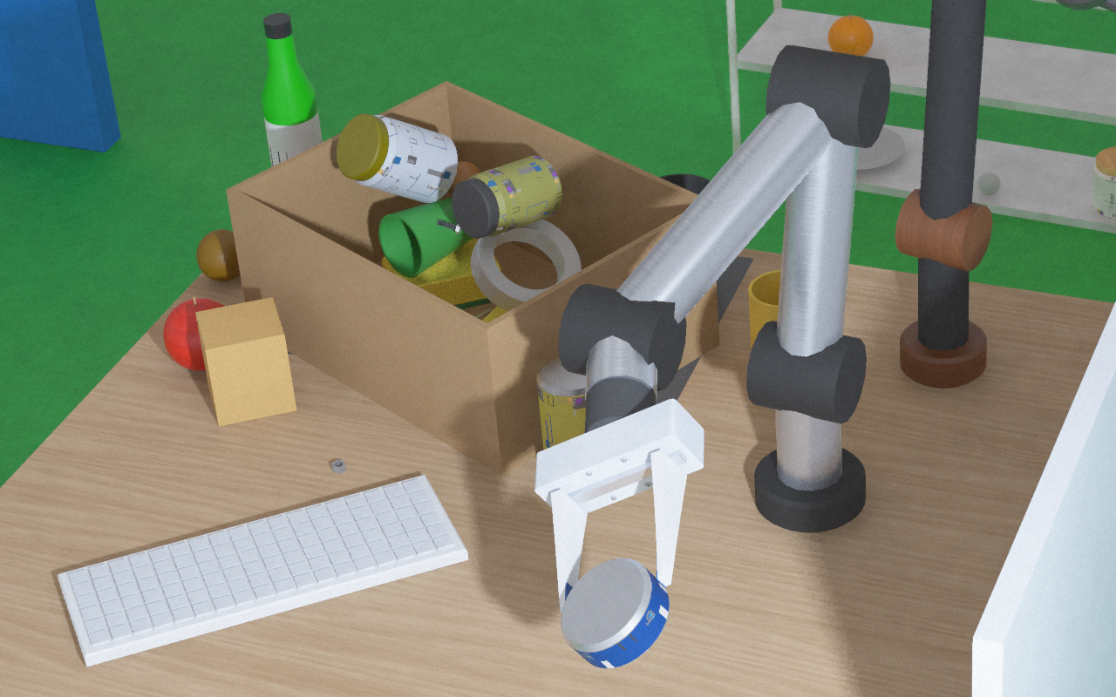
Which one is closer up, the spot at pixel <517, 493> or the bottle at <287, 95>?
The spot at pixel <517, 493>.
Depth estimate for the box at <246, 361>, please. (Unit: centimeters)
262 cm.
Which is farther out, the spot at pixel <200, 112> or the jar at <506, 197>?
The spot at pixel <200, 112>.
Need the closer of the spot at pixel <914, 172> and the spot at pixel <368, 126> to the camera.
The spot at pixel <368, 126>.
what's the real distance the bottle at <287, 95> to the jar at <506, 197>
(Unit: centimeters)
38 cm.
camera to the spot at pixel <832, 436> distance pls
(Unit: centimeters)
241 cm.
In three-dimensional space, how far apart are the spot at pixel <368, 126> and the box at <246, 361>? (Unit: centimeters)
28 cm.
